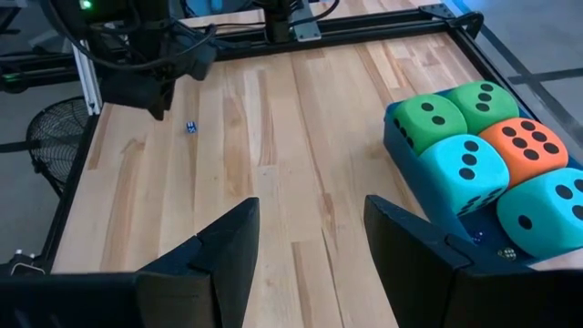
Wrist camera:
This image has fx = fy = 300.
> Any idea how wide the teal die near (x=465, y=164) is? Round it.
8 cm.
